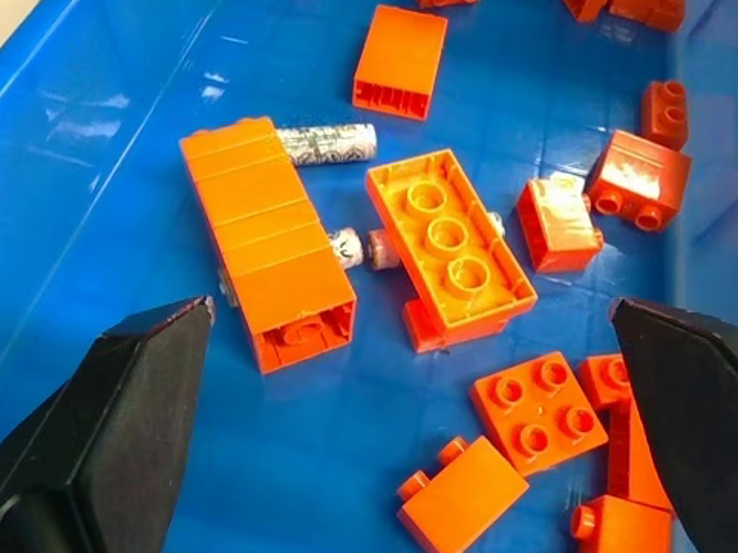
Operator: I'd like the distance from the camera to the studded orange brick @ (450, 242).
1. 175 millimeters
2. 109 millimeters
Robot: 1
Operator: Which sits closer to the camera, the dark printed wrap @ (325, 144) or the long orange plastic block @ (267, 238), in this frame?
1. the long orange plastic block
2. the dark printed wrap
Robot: 1
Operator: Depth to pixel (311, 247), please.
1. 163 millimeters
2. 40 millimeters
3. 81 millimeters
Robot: 1
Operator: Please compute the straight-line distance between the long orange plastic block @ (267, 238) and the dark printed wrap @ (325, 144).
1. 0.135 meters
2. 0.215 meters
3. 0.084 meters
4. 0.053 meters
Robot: 4
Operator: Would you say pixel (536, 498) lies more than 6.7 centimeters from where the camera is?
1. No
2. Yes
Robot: 2
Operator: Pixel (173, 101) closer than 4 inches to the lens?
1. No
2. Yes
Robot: 1
